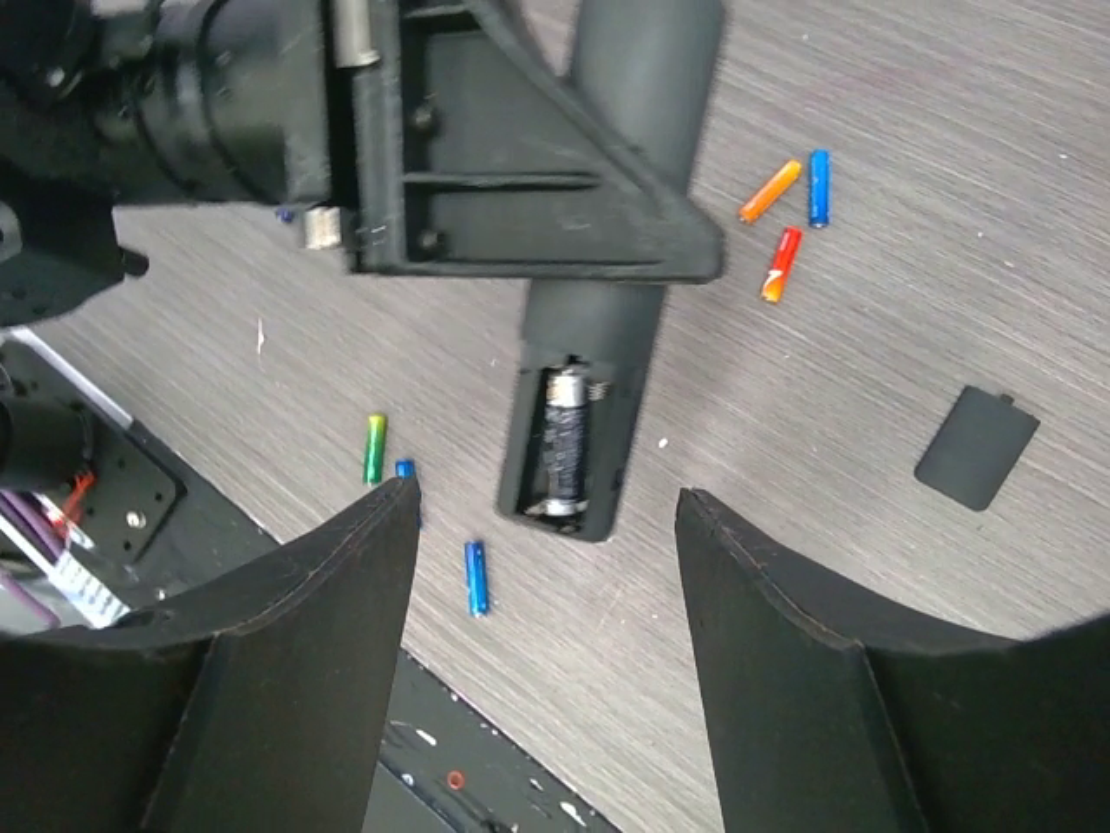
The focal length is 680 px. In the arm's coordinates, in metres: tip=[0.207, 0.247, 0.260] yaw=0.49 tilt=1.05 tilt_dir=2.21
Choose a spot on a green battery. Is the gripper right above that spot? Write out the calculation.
Green battery: at (375, 426)
Spot straight below the gripper: (592, 503)
Gap right in the picture ≈ -0.174 m
Gap up in the picture ≈ 0.052 m
Picture right, in the arm's axes = (cos(yaw), sin(yaw)) = (cos(0.49), sin(0.49)) = (0.882, 0.471)
Picture up, in the arm's axes = (-sin(yaw), cos(yaw)) = (-0.471, 0.882)
Move = gap right · picture right + gap up · picture up = -0.174 · (0.882, 0.471) + 0.052 · (-0.471, 0.882) = (-0.178, -0.036) m
Target = tip + move = (0.207, 0.247) + (-0.178, -0.036) = (0.029, 0.211) m
Distance to move = √((-0.178)² + (-0.036)²) = 0.182 m
Lined up (within 0.02 m)? 0.182 ≥ 0.02, so no
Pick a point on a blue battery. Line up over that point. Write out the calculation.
Blue battery: at (819, 160)
Spot straight below the gripper: (592, 503)
Gap right in the picture ≈ 0.094 m
Gap up in the picture ≈ 0.193 m
Picture right, in the arm's axes = (cos(yaw), sin(yaw)) = (cos(0.49), sin(0.49)) = (0.882, 0.471)
Picture up, in the arm's axes = (-sin(yaw), cos(yaw)) = (-0.471, 0.882)
Move = gap right · picture right + gap up · picture up = 0.094 · (0.882, 0.471) + 0.193 · (-0.471, 0.882) = (-0.008, 0.215) m
Target = tip + move = (0.207, 0.247) + (-0.008, 0.215) = (0.199, 0.462) m
Distance to move = √((-0.008)² + 0.215²) = 0.215 m
Lined up before moving (within 0.02 m)? 0.215 ≥ 0.02, so no
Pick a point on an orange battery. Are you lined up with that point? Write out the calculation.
Orange battery: at (788, 174)
Spot straight below the gripper: (592, 503)
Gap right in the picture ≈ 0.077 m
Gap up in the picture ≈ 0.187 m
Picture right, in the arm's axes = (cos(yaw), sin(yaw)) = (cos(0.49), sin(0.49)) = (0.882, 0.471)
Picture up, in the arm's axes = (-sin(yaw), cos(yaw)) = (-0.471, 0.882)
Move = gap right · picture right + gap up · picture up = 0.077 · (0.882, 0.471) + 0.187 · (-0.471, 0.882) = (-0.020, 0.201) m
Target = tip + move = (0.207, 0.247) + (-0.020, 0.201) = (0.187, 0.448) m
Distance to move = √((-0.020)² + 0.201²) = 0.202 m
Lined up (within 0.02 m)? 0.202 ≥ 0.02, so no
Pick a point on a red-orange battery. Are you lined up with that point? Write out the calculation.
Red-orange battery: at (791, 235)
Spot straight below the gripper: (592, 503)
Gap right in the picture ≈ 0.076 m
Gap up in the picture ≈ 0.152 m
Picture right, in the arm's axes = (cos(yaw), sin(yaw)) = (cos(0.49), sin(0.49)) = (0.882, 0.471)
Picture up, in the arm's axes = (-sin(yaw), cos(yaw)) = (-0.471, 0.882)
Move = gap right · picture right + gap up · picture up = 0.076 · (0.882, 0.471) + 0.152 · (-0.471, 0.882) = (-0.005, 0.170) m
Target = tip + move = (0.207, 0.247) + (-0.005, 0.170) = (0.202, 0.417) m
Distance to move = √((-0.005)² + 0.170²) = 0.170 m
Lined up (within 0.02 m)? 0.170 ≥ 0.02, so no
